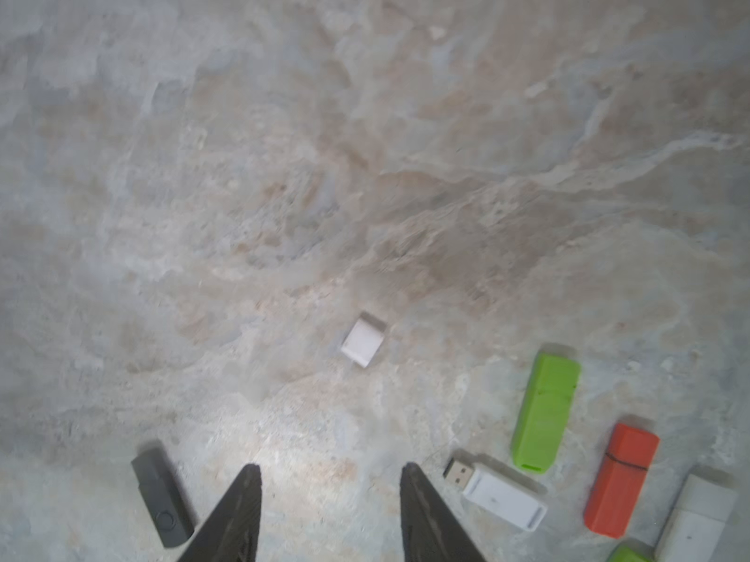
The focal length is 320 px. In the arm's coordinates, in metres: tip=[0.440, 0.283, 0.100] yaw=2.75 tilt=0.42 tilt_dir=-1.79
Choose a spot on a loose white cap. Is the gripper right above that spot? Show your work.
Loose white cap: pixel (363, 343)
Where the gripper would land: (342, 387)
Gap right in the image ≈ 0.011 m
Gap up in the image ≈ 0.023 m
Image right, in the arm's axes = (cos(yaw), sin(yaw)) = (cos(2.75), sin(2.75)) = (-0.924, 0.382)
Image up, in the arm's axes = (-sin(yaw), cos(yaw)) = (-0.382, -0.924)
Move = gap right * image right + gap up * image up = 0.011 * (-0.924, 0.382) + 0.023 * (-0.382, -0.924) = (-0.019, -0.017) m
New position = tip + move = (0.440, 0.283) + (-0.019, -0.017) = (0.421, 0.266) m
Distance to move = sqrt((-0.019)^2 + (-0.017)^2) = 0.025 m
Lined up (within 0.02 m)? 0.025 >= 0.02, so no
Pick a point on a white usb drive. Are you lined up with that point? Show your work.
White usb drive: pixel (497, 495)
Where the gripper would land: (342, 387)
Gap right in the image ≈ 0.086 m
Gap up in the image ≈ -0.053 m
Image right, in the arm's axes = (cos(yaw), sin(yaw)) = (cos(2.75), sin(2.75)) = (-0.924, 0.382)
Image up, in the arm's axes = (-sin(yaw), cos(yaw)) = (-0.382, -0.924)
Move = gap right * image right + gap up * image up = 0.086 * (-0.924, 0.382) + (-0.053) * (-0.382, -0.924) = (-0.059, 0.082) m
New position = tip + move = (0.440, 0.283) + (-0.059, 0.082) = (0.381, 0.365) m
Distance to move = sqrt((-0.059)^2 + 0.082^2) = 0.101 m
Lined up (within 0.02 m)? 0.101 >= 0.02, so no
